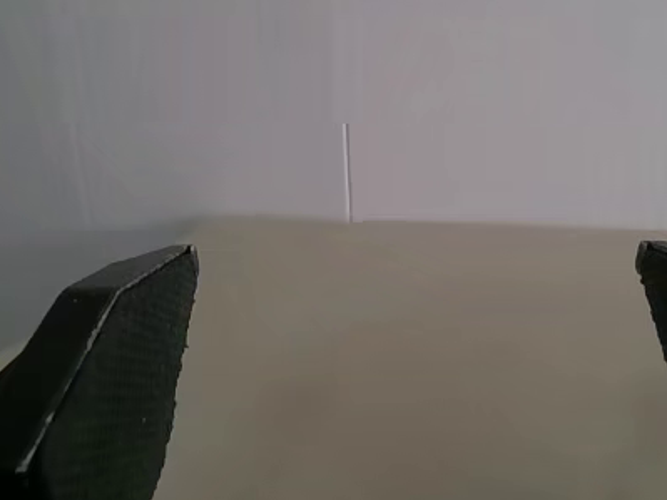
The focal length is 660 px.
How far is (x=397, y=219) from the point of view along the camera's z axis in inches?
32.37

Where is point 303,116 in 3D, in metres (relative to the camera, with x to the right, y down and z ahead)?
(-0.037, -0.160, 0.787)

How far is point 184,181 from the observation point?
84.4cm

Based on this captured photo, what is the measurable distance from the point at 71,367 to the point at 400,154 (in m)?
0.733

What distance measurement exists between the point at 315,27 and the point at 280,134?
0.134 metres

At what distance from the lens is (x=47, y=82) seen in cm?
82.9

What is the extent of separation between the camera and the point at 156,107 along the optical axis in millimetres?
815

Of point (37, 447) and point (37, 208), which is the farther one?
point (37, 208)

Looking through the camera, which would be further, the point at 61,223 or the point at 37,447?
the point at 61,223

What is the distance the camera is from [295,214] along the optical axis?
836 mm

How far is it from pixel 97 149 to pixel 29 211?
0.142 metres

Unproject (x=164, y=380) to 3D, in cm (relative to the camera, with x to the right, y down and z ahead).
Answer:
(-2.3, 1.8, 9.2)

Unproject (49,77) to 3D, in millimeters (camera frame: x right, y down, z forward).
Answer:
(-356, -216, 826)

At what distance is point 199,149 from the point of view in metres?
0.825

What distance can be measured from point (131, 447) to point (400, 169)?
0.727 m

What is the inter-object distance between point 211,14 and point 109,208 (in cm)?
29.0

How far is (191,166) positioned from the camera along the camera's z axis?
83.5 centimetres

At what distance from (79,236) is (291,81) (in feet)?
1.200

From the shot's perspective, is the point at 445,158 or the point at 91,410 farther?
the point at 445,158

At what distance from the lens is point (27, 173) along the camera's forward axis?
878 mm

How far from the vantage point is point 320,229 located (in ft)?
2.685
